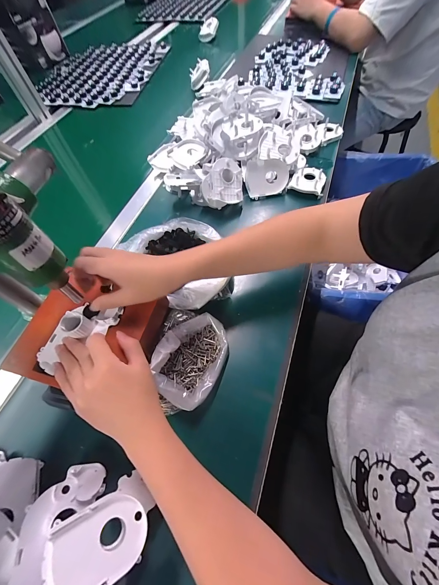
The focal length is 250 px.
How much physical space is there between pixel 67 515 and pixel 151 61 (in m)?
1.175

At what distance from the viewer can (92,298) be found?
331 mm

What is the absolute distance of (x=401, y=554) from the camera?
0.176 m

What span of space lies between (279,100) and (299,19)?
2.172 ft

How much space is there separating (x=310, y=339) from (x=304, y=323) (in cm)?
3.6

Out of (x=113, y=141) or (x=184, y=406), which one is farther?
(x=113, y=141)

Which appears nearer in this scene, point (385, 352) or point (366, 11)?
point (385, 352)

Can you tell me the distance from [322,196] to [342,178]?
42.8 cm

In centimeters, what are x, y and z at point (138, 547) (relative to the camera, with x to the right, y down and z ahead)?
(-8.0, 25.2, 24.7)

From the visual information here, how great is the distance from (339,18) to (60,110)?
857mm

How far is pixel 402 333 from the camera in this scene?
9.16 inches

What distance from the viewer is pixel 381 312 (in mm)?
270

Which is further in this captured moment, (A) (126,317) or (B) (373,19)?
(B) (373,19)

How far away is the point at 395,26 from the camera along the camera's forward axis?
0.714 m

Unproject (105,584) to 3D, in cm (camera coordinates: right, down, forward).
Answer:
(-10.2, 26.2, 22.4)

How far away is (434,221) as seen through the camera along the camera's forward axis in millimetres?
220

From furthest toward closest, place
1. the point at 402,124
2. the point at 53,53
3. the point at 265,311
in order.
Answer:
the point at 402,124 > the point at 53,53 > the point at 265,311

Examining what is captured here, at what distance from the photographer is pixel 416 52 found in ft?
2.547

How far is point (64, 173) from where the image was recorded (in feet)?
2.795

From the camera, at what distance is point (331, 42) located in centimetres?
79.4

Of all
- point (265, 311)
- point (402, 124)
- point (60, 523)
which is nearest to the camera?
point (60, 523)

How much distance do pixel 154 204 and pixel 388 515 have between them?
21.28 inches

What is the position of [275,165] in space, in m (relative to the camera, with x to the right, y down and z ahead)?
(0.109, -0.249, 0.490)
